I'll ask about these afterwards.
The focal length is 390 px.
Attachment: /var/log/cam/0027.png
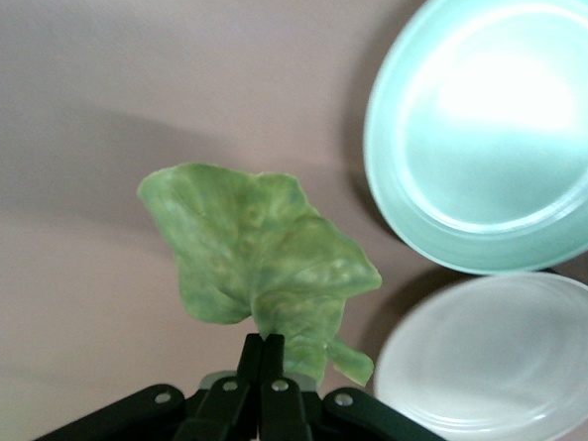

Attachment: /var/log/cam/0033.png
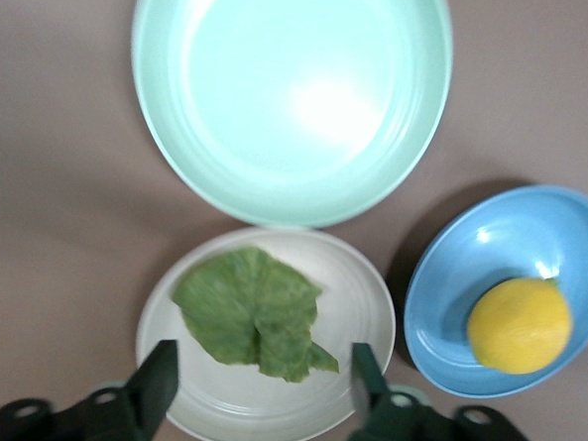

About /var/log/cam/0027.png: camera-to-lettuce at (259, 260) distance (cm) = 15.0
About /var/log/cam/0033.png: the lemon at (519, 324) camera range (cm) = 29.6
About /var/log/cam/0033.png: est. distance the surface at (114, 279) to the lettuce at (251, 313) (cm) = 10.5
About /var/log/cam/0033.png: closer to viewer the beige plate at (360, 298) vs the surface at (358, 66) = surface at (358, 66)
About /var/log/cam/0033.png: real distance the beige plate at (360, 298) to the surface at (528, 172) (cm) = 17.4
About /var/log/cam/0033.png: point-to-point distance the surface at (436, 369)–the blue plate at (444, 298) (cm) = 6.6
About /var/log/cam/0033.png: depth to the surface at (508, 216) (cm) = 31.4
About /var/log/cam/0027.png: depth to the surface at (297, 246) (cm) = 15.0
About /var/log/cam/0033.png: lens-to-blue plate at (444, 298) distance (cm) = 33.0
